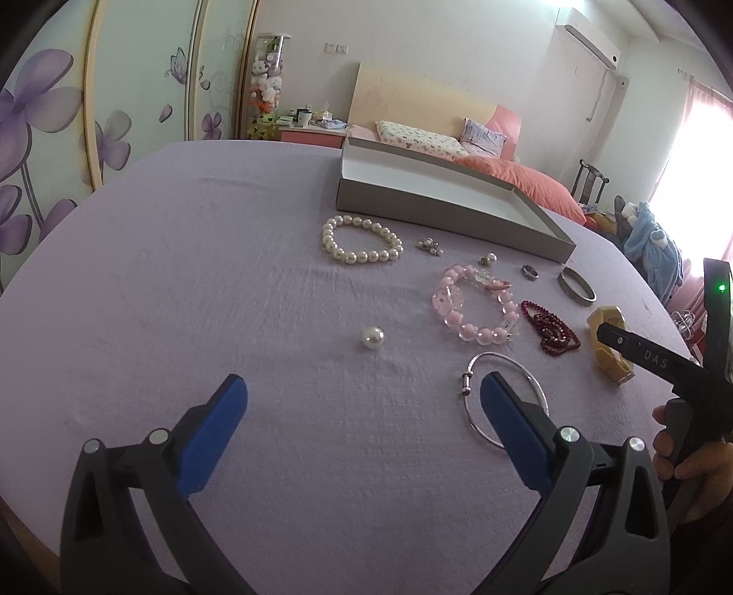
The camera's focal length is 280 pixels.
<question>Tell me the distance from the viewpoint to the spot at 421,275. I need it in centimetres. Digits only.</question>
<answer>22.4</answer>
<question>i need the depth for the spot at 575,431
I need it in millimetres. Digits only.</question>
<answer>61</answer>
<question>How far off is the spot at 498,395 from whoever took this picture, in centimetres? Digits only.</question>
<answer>9.2</answer>
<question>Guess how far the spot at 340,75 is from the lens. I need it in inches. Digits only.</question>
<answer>63.8</answer>
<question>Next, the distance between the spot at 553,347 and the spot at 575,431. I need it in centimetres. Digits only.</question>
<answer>16.8</answer>
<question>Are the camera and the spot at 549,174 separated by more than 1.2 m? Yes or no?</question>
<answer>Yes.</answer>
